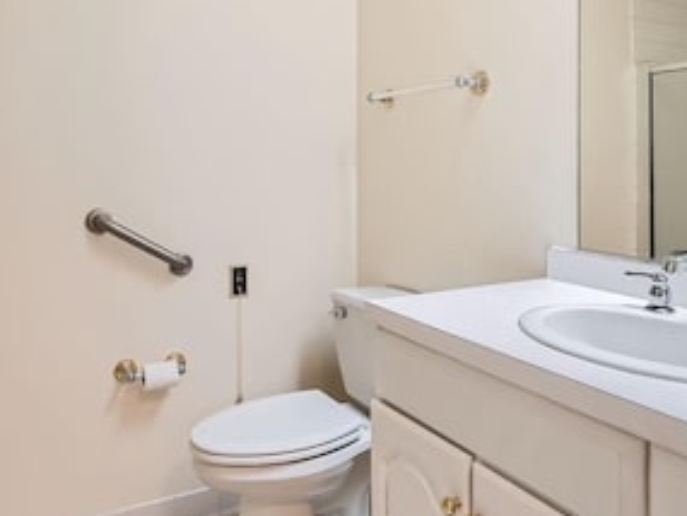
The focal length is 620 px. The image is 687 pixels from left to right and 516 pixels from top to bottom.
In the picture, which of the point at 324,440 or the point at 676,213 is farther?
the point at 324,440

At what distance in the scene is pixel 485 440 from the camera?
1.07 metres

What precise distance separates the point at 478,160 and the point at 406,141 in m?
0.34

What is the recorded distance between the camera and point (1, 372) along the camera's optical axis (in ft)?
5.85

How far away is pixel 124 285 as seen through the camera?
1.91 metres

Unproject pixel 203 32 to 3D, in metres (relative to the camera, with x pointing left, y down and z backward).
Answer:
(0.46, -0.74, -1.90)

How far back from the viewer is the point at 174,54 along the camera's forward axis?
6.12ft

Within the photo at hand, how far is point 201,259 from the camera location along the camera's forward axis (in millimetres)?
2018

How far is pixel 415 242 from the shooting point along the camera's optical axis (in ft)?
6.68

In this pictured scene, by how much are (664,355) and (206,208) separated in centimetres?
135

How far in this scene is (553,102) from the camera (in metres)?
1.55

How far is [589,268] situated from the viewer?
1524 millimetres

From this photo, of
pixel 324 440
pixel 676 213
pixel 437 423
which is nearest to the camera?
pixel 437 423

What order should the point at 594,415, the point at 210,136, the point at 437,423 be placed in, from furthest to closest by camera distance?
1. the point at 210,136
2. the point at 437,423
3. the point at 594,415

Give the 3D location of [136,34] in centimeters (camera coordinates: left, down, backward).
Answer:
(64, -69, -180)

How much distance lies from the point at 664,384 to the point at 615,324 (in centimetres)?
42

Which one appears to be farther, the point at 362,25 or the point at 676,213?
the point at 362,25

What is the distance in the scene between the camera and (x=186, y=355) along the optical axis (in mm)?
2036

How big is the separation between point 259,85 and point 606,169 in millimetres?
1122

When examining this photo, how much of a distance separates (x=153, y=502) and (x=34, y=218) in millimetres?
958

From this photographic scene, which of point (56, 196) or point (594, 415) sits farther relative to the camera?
point (56, 196)

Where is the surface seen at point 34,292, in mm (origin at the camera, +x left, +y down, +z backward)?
(891, 88, -1788)

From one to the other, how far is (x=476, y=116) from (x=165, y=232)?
1.02 meters
